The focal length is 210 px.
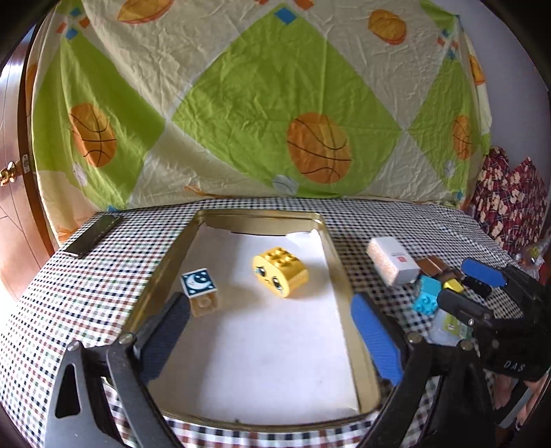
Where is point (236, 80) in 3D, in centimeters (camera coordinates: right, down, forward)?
(-6.2, -29.5, 31.7)

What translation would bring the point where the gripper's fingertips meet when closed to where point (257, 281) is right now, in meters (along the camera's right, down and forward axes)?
(-0.015, 0.022, 0.125)

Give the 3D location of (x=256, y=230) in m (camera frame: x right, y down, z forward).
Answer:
(-0.021, -0.008, 0.345)

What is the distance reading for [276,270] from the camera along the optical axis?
22.1 cm

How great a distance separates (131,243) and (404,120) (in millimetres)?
668

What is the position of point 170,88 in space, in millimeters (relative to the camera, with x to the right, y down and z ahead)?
(-191, -286, 301)

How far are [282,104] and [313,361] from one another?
16.43 inches

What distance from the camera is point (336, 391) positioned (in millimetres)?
134

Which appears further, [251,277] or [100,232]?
[100,232]

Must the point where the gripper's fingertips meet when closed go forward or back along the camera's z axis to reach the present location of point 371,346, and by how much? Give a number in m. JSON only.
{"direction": "back", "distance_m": 0.052}

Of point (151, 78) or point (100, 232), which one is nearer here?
point (151, 78)

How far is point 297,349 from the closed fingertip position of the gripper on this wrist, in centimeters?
8.7

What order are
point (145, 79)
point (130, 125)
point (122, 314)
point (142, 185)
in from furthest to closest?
1. point (142, 185)
2. point (130, 125)
3. point (145, 79)
4. point (122, 314)

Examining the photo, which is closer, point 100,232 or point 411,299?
point 411,299

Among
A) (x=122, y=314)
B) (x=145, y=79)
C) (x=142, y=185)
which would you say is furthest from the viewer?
(x=142, y=185)

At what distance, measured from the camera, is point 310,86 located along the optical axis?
340 mm

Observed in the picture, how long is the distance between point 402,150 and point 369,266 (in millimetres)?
359

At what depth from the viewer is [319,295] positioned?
0.770 ft

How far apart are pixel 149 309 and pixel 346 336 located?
197mm

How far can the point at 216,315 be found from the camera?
0.677 ft

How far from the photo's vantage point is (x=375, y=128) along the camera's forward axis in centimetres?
40.0

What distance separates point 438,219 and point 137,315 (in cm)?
67.5

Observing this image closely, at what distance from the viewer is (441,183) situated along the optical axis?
496mm

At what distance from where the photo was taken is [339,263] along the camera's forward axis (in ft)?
0.715

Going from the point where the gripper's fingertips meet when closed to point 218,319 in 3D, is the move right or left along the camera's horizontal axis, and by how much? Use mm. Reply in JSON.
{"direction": "left", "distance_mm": 52}

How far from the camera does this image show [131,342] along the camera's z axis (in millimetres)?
63

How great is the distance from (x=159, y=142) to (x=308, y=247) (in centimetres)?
36.7
